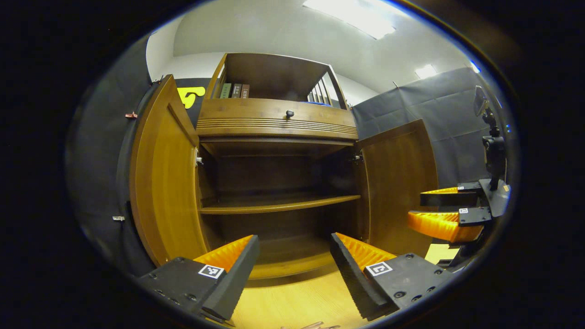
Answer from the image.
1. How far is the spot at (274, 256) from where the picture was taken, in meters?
0.529 meters
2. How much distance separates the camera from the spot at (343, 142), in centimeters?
52.4 centimeters
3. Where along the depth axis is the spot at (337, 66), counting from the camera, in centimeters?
176.4 centimeters
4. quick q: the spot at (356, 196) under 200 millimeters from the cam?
no
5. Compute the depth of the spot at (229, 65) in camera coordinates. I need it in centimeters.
59.2 centimeters
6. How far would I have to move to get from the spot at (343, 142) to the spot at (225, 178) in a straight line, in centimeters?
57.1 centimeters
